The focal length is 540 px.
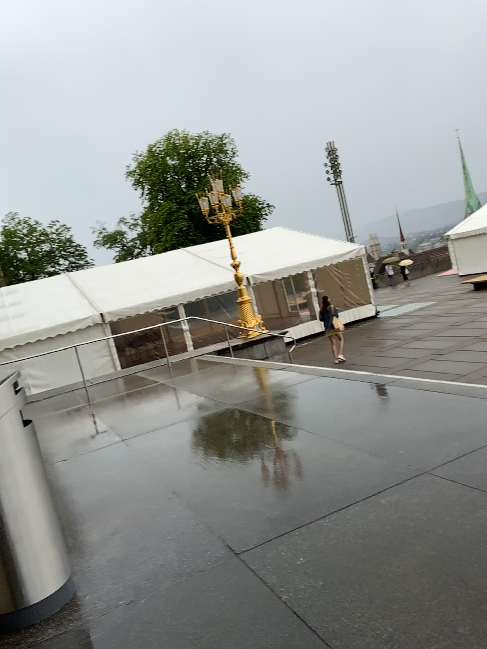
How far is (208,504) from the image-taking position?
3.76 meters

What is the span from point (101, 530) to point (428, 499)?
215 cm

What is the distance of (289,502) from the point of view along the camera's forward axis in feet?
11.6

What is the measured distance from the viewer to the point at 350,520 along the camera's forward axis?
3.12 metres

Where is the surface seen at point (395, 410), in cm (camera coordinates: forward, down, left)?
(498, 81, -139)

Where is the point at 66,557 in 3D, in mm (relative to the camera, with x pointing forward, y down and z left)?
(3287, 1425, 1081)

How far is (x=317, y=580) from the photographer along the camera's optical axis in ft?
8.52

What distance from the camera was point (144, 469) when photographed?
472 cm

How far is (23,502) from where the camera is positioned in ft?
9.05

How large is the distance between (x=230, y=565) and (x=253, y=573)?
7.0 inches

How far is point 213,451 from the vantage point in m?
4.80

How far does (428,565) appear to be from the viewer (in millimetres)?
2508

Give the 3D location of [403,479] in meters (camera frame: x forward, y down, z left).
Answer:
(3.51, 1.01, -1.03)

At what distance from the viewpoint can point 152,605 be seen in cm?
271
